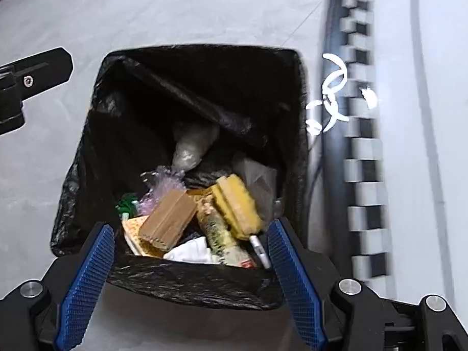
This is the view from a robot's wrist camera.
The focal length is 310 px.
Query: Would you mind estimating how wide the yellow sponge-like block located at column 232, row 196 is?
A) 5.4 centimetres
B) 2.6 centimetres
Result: A
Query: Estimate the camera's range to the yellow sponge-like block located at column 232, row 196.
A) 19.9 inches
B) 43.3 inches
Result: A
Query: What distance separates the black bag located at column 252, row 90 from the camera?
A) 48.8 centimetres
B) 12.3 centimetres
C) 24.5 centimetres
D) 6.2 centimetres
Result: A
